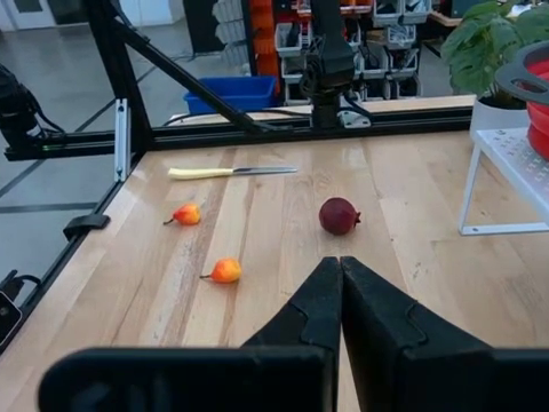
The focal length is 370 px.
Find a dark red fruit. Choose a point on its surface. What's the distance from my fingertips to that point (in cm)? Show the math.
Where the fingertips would meet: pixel (335, 270), depth ≈ 10.9 cm
Dark red fruit: pixel (337, 213), depth ≈ 46.4 cm
Forward = object depth − fingertip depth = 46.4 − 10.9 = 35.5 cm
Right of the fingertips ≈ 3.8 cm
Down from the fingertips ≈ -1.1 cm
Distance = √(forward² + right² + down²) = √(35.5² + 3.8² + (-1.1)²) = 35.7 cm
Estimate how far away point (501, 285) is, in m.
0.40
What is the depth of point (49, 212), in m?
2.00
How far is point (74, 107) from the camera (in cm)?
311.5
